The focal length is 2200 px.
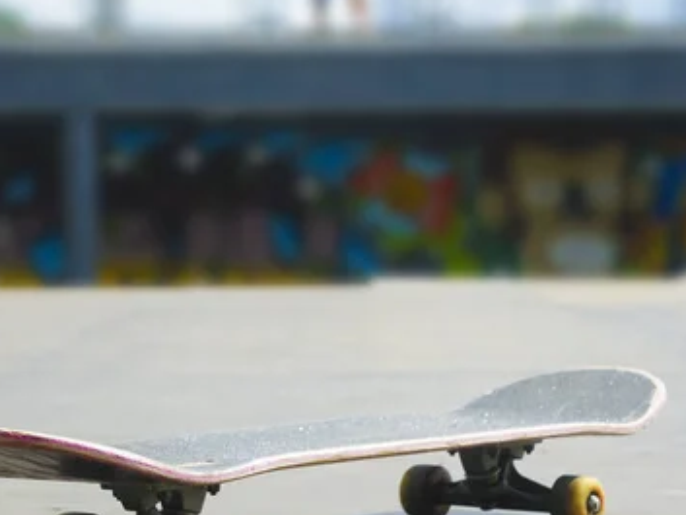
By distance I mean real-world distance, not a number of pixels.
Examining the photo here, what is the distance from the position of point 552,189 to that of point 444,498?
31.9 metres

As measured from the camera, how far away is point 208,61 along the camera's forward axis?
35027 millimetres

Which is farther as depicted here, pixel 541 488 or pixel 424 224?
pixel 424 224

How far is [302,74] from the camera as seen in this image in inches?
1391

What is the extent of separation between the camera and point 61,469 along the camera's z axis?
18.8 ft

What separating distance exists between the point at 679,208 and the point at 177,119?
350 inches

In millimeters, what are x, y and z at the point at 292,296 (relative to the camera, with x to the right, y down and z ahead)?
(-612, 470, 26567)

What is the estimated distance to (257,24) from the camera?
3509 centimetres

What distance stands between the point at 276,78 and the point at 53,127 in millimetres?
5069

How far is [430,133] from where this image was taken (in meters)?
38.5

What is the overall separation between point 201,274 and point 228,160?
2061 millimetres

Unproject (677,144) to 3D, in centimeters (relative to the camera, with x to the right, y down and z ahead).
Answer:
(582, -196, 3840)

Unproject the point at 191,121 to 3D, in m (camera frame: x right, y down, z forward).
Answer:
(-2.65, -2.38, 38.35)

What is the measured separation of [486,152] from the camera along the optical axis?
38.6 metres

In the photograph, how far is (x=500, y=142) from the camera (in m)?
38.6

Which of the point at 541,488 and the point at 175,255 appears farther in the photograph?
the point at 175,255

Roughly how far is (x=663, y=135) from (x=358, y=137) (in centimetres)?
531

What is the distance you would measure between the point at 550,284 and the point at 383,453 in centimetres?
2370

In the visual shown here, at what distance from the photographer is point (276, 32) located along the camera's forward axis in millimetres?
35154

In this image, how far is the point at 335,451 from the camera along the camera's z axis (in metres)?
6.15
